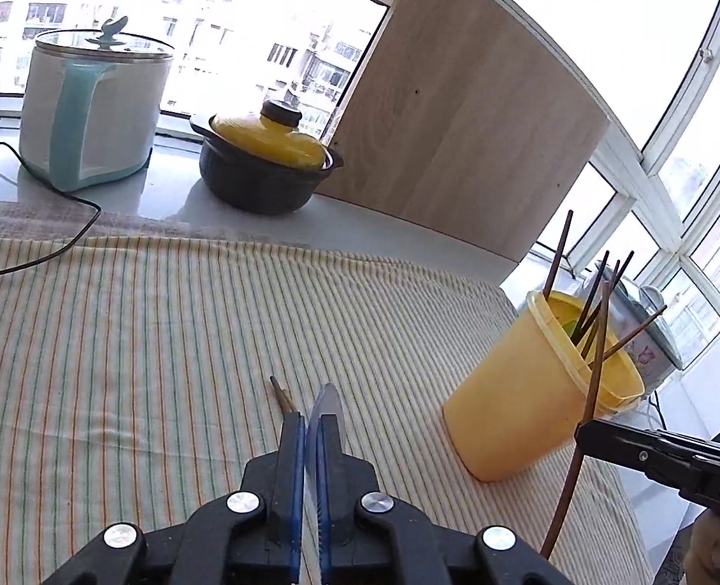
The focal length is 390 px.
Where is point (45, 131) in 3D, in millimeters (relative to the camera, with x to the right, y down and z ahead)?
(-289, -165, 262)

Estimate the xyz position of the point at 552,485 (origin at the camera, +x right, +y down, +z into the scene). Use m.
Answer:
(0.209, 0.193, 0.342)

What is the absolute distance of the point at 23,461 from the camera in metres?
0.136

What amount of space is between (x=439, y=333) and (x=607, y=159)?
0.775 meters

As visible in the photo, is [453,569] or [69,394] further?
[69,394]

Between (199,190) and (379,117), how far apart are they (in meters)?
0.275

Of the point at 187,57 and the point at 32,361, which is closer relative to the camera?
the point at 32,361

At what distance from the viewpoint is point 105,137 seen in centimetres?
30.0

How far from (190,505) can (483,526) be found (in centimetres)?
22.5

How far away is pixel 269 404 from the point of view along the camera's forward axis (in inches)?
10.13

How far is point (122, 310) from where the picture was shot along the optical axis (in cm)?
24.6

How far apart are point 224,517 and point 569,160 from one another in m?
0.871

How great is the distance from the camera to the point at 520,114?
0.604 meters

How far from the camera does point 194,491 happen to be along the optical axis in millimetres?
184

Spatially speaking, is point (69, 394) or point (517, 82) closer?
point (69, 394)

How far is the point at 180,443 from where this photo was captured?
20.2cm

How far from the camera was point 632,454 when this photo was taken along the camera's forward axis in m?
0.144
